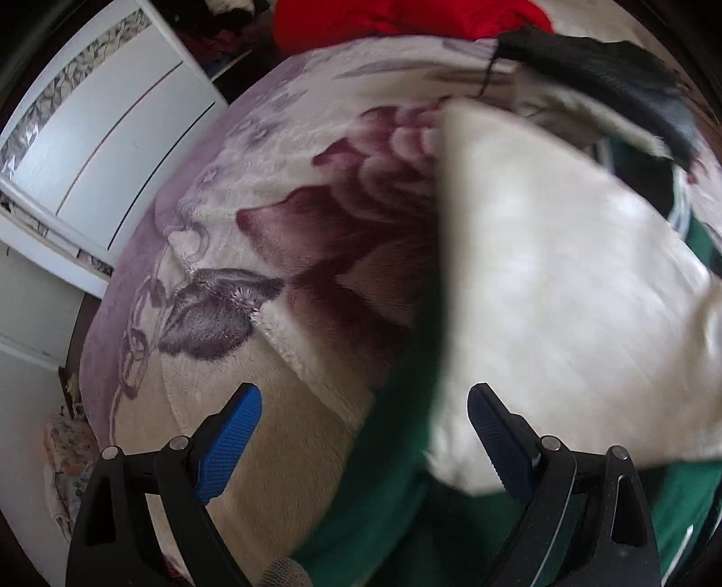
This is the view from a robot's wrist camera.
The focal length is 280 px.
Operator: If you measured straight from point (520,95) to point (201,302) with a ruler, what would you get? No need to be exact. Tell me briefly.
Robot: The distance separating point (520,95) and point (201,302) is roughly 45 cm.
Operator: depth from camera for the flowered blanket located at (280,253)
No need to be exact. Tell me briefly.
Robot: The camera is separated from the flowered blanket located at (280,253) by 26 cm.
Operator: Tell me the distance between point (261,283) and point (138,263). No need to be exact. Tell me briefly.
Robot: The actual distance between point (261,283) and point (138,263) is close to 34 cm.
